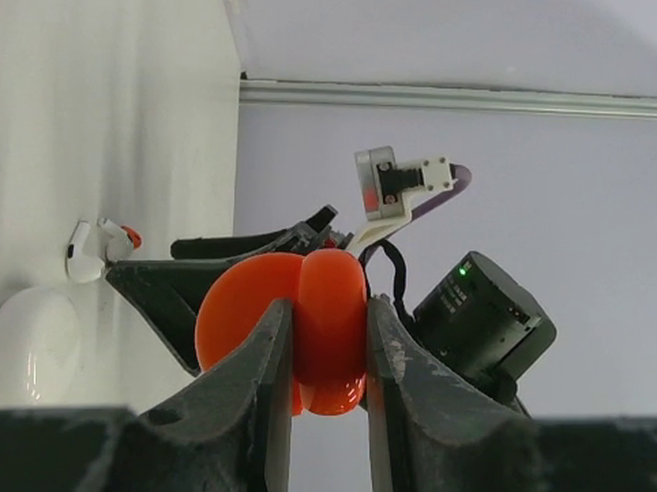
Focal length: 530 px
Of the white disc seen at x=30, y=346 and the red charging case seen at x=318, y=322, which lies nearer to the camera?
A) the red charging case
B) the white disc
A
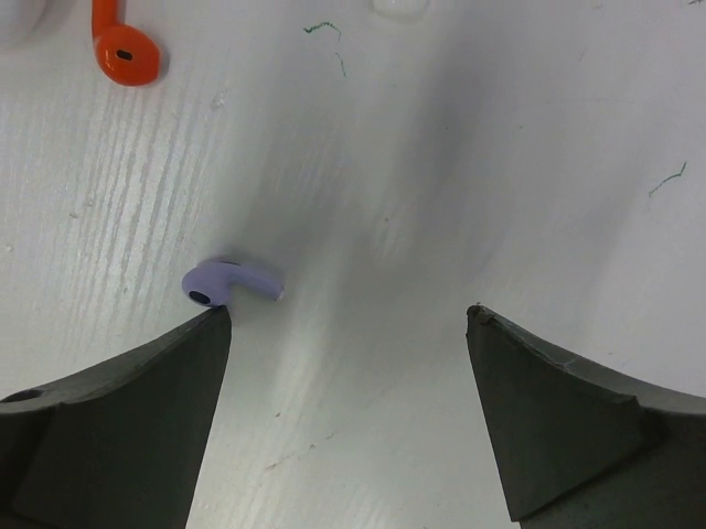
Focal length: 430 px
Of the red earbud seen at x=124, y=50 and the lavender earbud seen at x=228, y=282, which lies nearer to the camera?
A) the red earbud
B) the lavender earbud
A
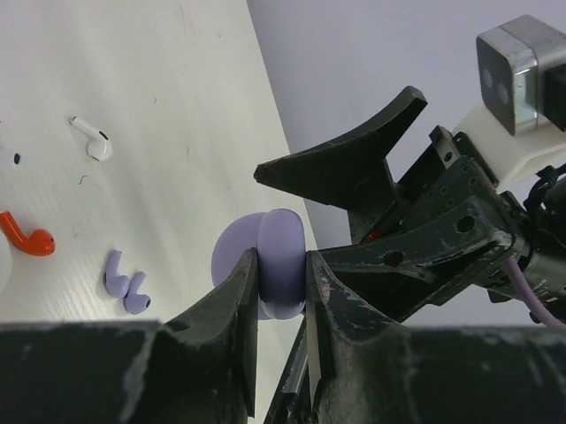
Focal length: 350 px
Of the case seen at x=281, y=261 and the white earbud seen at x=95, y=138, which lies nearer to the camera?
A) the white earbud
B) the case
B
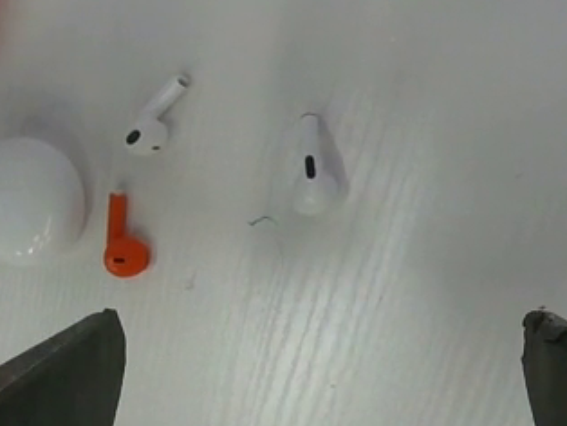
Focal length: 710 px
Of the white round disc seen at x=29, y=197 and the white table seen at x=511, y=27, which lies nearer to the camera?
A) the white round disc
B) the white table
B
